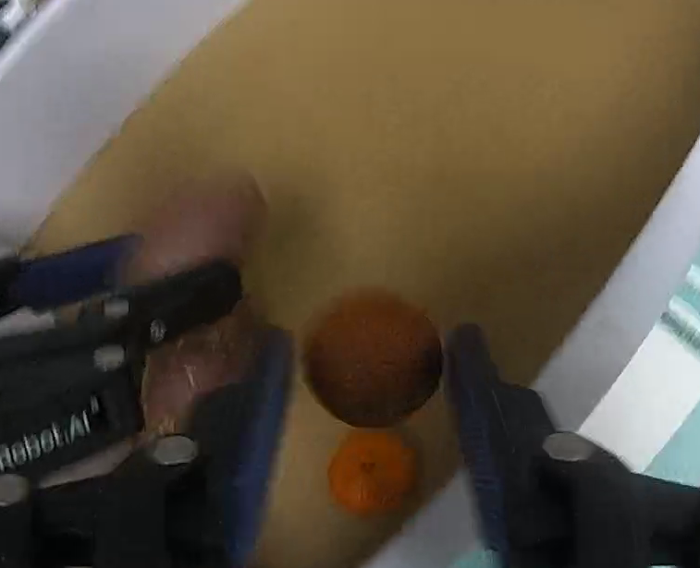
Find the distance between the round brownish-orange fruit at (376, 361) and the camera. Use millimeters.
125 millimeters
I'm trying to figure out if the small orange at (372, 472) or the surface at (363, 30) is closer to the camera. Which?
the small orange at (372, 472)
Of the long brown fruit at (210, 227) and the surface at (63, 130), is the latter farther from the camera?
yes
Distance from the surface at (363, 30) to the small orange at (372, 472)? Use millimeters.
229 millimeters
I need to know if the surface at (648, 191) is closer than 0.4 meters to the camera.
yes
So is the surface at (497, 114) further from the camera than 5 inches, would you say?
yes
